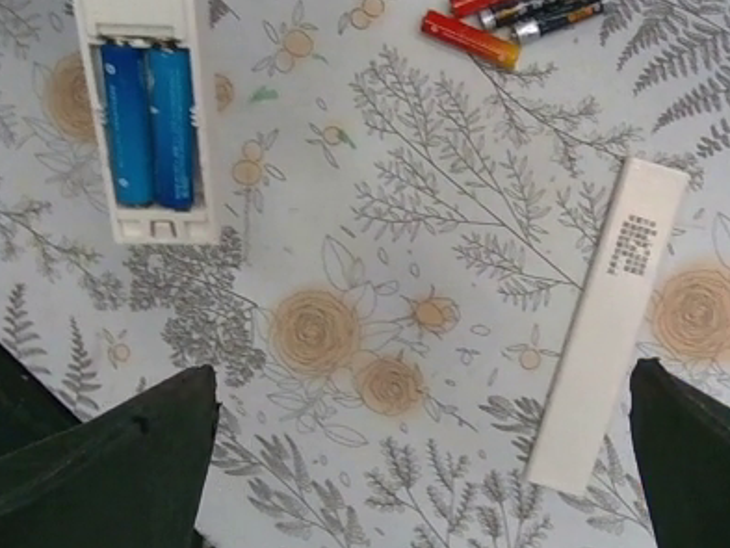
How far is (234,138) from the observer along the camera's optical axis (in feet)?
1.09

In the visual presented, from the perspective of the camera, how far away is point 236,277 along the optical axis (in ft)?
1.10

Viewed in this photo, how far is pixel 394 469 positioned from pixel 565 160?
158 millimetres

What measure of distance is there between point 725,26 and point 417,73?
0.13m

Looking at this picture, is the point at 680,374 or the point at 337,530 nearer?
the point at 680,374

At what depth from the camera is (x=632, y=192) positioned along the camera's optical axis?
1.000 ft

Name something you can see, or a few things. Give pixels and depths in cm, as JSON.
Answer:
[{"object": "cover", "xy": [606, 326], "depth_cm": 31.1}, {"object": "remote", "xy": [134, 4], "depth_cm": 18.2}]

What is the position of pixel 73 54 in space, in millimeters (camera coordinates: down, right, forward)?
(-98, -130, 339)

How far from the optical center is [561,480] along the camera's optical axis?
31.8 centimetres

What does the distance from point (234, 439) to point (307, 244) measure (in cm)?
9.7

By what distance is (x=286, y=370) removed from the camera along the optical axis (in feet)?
1.10

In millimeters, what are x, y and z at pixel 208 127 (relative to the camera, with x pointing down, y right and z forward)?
(-39, -41, 200)

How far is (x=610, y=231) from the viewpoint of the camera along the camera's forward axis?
308 millimetres

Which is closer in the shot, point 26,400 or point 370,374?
point 370,374

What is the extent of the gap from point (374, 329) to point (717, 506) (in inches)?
9.25

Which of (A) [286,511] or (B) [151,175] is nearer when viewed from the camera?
(B) [151,175]

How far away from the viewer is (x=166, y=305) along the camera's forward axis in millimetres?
342

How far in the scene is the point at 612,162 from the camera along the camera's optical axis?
31.0cm
